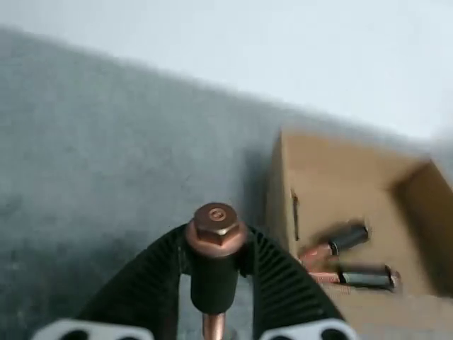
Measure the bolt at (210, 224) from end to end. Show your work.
Actual span ≈ 1.6 cm
Edge pixels: (194, 224), (238, 224)
Apparent span = 238 - 194 = 44 px
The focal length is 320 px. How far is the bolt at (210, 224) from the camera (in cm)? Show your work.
Depth = focal length * actual span / apparent span = 320 * 1.6 / 44 = 11.6 cm
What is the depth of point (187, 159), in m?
0.333
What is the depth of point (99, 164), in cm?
29.9
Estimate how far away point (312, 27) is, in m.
0.379
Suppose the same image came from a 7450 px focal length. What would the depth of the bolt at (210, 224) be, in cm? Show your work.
Depth = focal length * actual span / apparent span = 7450 * 1.6 / 44 = 270.9 cm
